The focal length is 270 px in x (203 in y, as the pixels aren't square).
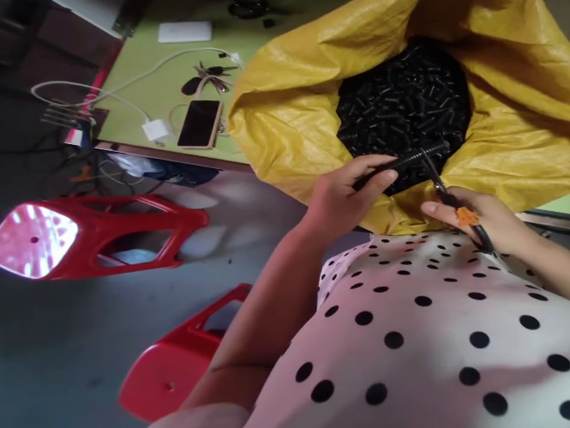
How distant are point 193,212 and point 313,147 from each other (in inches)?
58.04

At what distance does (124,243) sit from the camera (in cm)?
221.1

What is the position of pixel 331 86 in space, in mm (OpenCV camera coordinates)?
(65, -269, 417)

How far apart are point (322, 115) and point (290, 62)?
9.8cm

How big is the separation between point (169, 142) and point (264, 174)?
47.7 cm

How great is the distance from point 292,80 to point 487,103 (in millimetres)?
291

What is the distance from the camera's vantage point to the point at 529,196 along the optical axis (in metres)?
0.31

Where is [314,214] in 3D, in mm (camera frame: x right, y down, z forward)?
(29, 1, 290)

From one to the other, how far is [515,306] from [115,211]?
209.4 cm

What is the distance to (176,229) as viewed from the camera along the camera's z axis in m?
1.80

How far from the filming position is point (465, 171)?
1.138 feet

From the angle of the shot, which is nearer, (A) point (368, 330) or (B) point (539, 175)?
(A) point (368, 330)

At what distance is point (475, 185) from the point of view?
0.34 metres

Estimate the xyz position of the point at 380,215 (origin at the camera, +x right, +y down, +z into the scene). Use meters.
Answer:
(0.144, 0.007, 0.414)

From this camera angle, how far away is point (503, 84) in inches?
11.47

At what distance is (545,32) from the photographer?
20.1 cm

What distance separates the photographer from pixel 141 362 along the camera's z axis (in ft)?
4.01

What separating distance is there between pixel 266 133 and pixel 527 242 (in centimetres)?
36.9

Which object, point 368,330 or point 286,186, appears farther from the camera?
point 286,186

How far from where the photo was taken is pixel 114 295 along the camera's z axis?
198.3 centimetres
